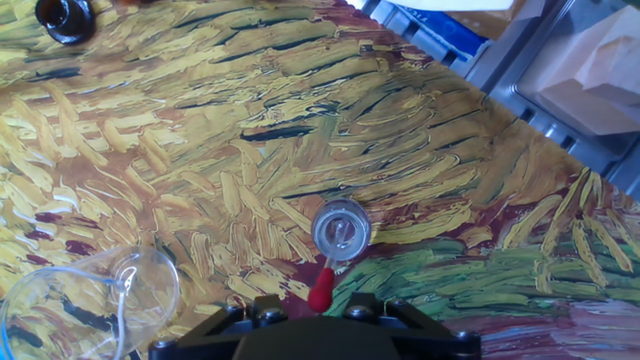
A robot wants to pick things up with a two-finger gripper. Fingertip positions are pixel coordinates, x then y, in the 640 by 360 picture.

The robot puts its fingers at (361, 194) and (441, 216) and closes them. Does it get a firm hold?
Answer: No

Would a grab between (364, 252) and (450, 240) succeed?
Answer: No

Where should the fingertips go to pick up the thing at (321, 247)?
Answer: [[301, 215], [383, 236]]

